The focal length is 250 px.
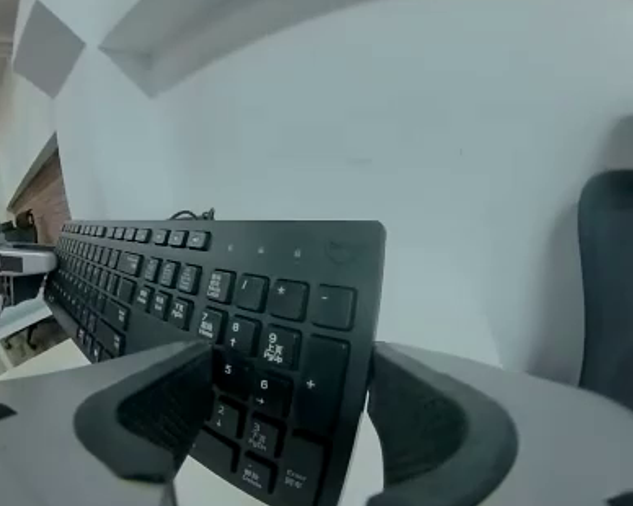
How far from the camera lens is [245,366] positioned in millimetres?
103

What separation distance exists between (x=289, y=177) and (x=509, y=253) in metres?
0.439

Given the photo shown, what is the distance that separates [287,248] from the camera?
0.351 feet

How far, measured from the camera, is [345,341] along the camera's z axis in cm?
9.6

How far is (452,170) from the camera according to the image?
1.229 ft

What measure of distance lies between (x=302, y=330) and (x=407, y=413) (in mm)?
50

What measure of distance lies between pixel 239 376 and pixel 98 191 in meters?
0.671

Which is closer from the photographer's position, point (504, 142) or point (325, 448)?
point (325, 448)

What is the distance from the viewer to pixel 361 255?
102mm

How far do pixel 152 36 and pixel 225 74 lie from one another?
0.286 meters

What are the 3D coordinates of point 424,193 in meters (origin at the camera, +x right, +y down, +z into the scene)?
(0.190, -0.100, 0.405)

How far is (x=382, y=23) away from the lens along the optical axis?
31.5 centimetres

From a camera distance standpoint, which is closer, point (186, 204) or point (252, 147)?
point (252, 147)

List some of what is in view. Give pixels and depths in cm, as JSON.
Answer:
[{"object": "keyboard", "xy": [260, 297], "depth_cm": 10.6}]

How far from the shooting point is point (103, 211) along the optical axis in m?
0.492

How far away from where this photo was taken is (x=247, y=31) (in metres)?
0.390

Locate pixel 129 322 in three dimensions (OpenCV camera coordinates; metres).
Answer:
(-0.110, 0.045, 0.124)

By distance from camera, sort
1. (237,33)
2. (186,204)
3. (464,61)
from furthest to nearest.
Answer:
(186,204)
(237,33)
(464,61)
